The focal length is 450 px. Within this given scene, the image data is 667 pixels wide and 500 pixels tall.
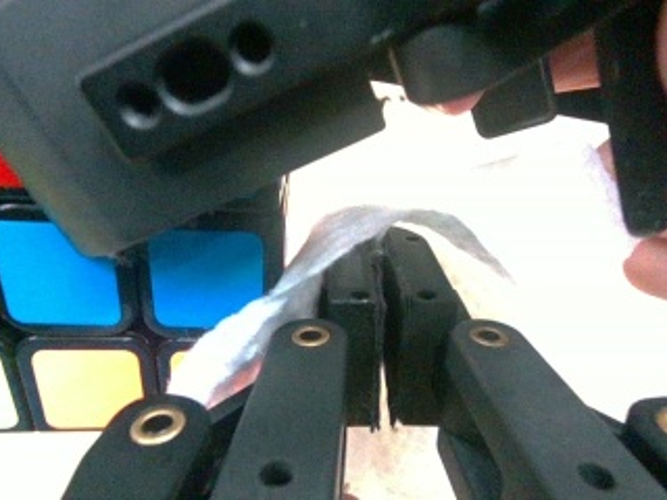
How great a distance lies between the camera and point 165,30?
0.108 ft

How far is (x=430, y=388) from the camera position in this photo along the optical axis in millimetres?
92

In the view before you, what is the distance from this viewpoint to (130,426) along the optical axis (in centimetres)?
6.5

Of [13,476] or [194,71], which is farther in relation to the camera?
[13,476]

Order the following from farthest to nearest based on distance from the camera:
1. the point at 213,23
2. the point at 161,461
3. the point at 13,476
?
the point at 13,476, the point at 161,461, the point at 213,23

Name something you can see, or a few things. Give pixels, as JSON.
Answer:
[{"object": "white wet wipe", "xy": [307, 278]}]

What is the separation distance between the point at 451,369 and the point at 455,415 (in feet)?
0.033

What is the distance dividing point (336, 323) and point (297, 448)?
36 mm

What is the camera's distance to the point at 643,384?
0.184 metres

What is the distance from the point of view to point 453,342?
0.081 metres

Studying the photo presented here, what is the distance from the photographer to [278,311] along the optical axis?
0.092 meters

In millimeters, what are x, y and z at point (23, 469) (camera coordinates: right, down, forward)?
(-124, 88, 179)

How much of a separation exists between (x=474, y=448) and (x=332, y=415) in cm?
3.1

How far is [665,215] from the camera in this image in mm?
61

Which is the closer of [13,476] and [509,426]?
[509,426]

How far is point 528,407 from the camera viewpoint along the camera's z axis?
6.5 centimetres

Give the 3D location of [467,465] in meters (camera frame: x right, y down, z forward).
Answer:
(0.023, 0.037, 0.077)
